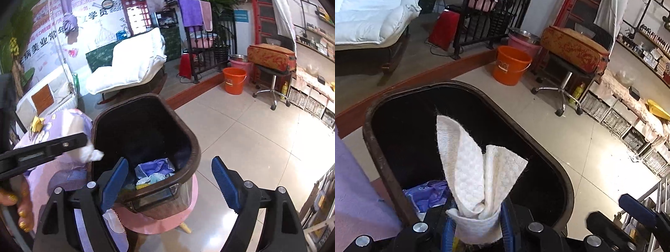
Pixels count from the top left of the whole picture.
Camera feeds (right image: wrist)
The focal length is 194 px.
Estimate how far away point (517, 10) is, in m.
1.56
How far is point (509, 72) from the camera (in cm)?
146.0
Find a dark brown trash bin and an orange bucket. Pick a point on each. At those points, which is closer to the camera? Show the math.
Dark brown trash bin: pixel (543, 156), depth ≈ 26.9 cm
Orange bucket: pixel (511, 64), depth ≈ 140.5 cm
Comparison: 26.9 < 140.5
Closer: dark brown trash bin
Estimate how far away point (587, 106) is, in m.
1.60
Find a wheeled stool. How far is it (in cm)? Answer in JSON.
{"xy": [569, 61], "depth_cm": 120.1}
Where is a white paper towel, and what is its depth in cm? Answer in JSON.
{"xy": [477, 175], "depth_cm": 9.8}
